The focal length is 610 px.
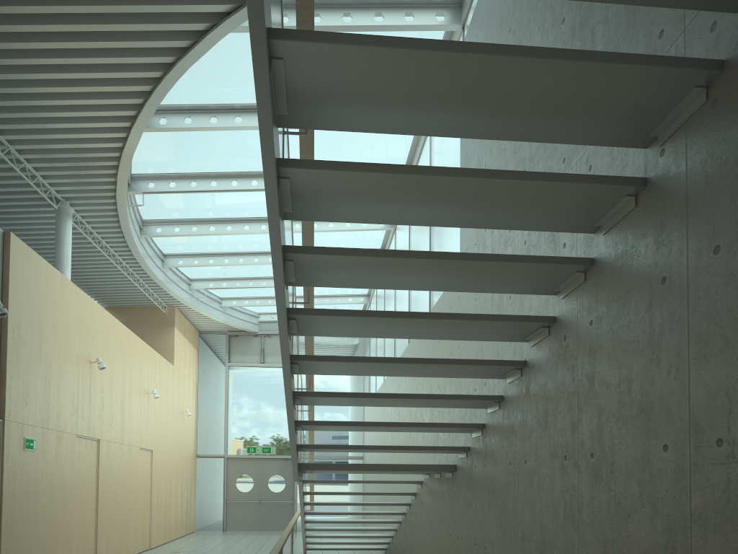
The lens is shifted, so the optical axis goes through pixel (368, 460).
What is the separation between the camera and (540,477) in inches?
145

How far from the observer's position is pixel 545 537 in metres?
3.60

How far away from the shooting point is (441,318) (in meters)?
3.43

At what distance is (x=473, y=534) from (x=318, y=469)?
1.58m

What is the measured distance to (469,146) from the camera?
5.52 meters

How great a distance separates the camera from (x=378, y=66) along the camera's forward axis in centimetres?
204

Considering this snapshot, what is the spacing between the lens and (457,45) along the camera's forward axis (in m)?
1.98

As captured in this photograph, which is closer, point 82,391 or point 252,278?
point 82,391

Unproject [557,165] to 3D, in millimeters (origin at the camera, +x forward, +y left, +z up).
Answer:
(3477, -1070, 1673)

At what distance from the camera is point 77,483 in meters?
8.72

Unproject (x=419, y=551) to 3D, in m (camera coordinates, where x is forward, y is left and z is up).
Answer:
(7.96, -0.65, -1.18)

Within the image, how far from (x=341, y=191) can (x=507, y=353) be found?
212cm

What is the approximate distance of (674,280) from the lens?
233 centimetres

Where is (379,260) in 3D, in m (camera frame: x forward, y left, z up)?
(2.97, -0.05, 0.97)

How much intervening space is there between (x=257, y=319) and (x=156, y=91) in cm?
1142

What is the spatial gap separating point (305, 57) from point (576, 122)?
107 cm

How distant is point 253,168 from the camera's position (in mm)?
8941

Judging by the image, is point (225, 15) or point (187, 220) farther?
point (187, 220)

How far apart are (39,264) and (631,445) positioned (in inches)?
290

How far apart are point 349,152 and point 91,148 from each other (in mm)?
3392

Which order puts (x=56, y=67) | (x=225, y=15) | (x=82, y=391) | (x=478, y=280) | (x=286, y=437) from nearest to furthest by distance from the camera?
(x=478, y=280) → (x=225, y=15) → (x=56, y=67) → (x=82, y=391) → (x=286, y=437)

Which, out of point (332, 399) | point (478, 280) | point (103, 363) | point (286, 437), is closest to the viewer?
point (478, 280)
